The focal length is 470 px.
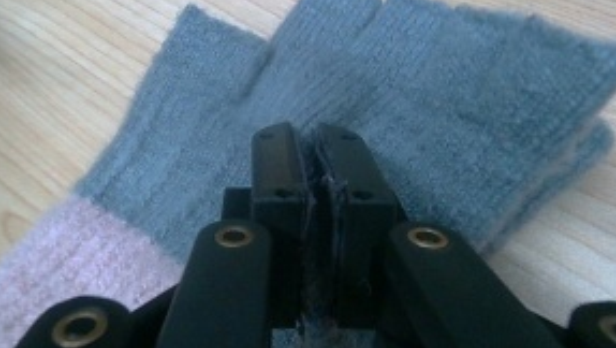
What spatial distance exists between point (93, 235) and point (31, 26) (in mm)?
121

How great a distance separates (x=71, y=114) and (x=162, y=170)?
6.7 centimetres

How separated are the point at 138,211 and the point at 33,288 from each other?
32 millimetres

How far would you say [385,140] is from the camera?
112mm

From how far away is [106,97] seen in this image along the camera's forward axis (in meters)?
0.166

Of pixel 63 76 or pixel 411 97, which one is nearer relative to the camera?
pixel 411 97

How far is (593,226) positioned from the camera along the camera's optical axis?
13.5 cm

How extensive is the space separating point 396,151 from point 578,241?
0.201 feet

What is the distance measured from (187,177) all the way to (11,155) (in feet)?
0.288

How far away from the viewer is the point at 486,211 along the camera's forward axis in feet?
0.339

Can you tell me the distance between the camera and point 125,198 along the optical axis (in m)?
0.123

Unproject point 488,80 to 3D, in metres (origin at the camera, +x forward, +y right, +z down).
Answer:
(0.107, 0.040, -0.021)

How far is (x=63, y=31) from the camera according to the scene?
182 millimetres

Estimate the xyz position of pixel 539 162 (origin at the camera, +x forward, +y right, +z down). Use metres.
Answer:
(0.102, 0.048, -0.003)

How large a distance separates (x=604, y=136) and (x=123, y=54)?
0.163 meters

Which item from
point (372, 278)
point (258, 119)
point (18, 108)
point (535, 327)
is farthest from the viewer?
point (18, 108)

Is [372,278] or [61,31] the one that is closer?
[372,278]

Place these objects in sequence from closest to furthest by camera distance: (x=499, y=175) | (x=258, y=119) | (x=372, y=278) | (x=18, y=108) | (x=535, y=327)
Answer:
(x=535, y=327) → (x=372, y=278) → (x=499, y=175) → (x=258, y=119) → (x=18, y=108)

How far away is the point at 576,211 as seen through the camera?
13.7 centimetres

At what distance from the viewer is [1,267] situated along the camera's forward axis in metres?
0.129

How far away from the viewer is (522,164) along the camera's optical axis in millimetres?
102

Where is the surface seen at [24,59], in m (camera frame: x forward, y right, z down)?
(0.178, -0.117, -0.047)

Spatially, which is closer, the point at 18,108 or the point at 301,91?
the point at 301,91
